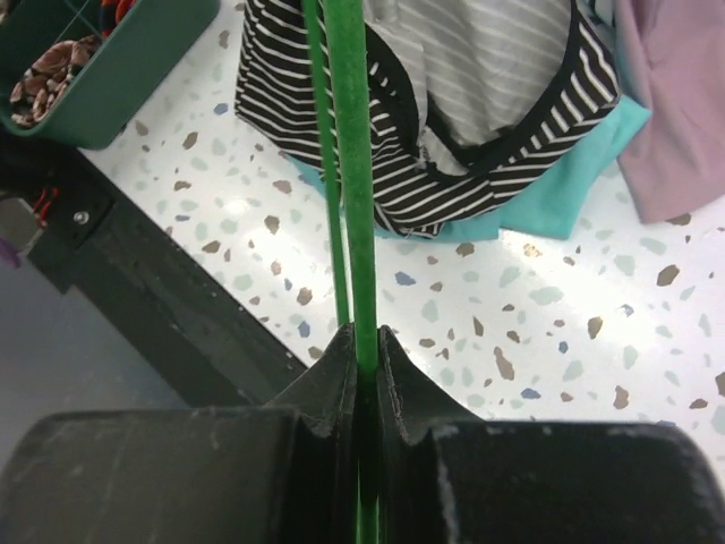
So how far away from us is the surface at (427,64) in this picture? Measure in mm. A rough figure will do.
285 mm.

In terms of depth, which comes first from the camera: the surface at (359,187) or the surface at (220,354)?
The surface at (359,187).

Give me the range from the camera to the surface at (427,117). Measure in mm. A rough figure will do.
299 mm.

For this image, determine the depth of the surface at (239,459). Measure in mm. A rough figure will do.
31 mm.

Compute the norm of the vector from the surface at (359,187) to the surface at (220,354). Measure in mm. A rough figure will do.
396 mm.

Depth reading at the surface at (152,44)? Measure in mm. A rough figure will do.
419 mm.

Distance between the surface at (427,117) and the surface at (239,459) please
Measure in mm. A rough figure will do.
298 mm.

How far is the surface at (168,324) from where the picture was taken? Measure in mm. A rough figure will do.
454 mm.

